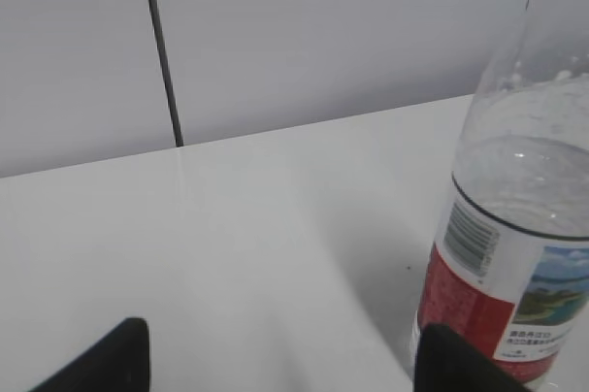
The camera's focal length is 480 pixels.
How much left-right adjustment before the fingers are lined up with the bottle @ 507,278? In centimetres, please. 7.8 centimetres to the right
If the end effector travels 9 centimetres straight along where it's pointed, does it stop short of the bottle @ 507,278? no
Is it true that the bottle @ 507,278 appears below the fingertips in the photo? no
